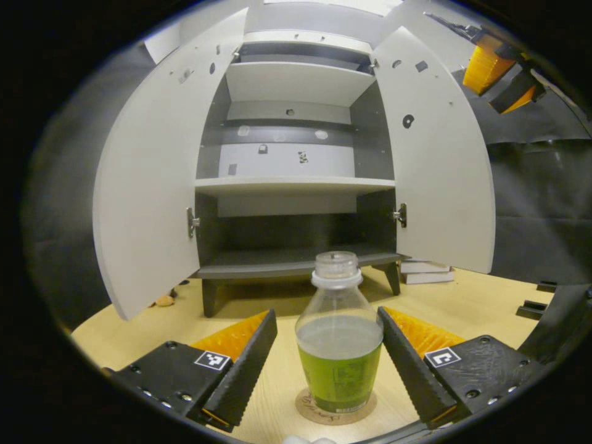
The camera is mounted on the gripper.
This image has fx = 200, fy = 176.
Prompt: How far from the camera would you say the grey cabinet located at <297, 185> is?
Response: 40.4 centimetres.

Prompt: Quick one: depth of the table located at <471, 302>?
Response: 29.2 centimetres.

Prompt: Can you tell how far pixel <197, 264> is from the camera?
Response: 34.2 centimetres.

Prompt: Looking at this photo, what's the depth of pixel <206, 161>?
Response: 44.4 centimetres.

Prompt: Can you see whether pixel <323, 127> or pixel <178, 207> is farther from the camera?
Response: Pixel <323, 127>.

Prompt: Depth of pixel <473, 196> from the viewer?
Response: 20.5 centimetres.

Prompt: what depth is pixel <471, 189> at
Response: 20.8 centimetres.

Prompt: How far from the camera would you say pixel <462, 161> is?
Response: 21.6 centimetres.

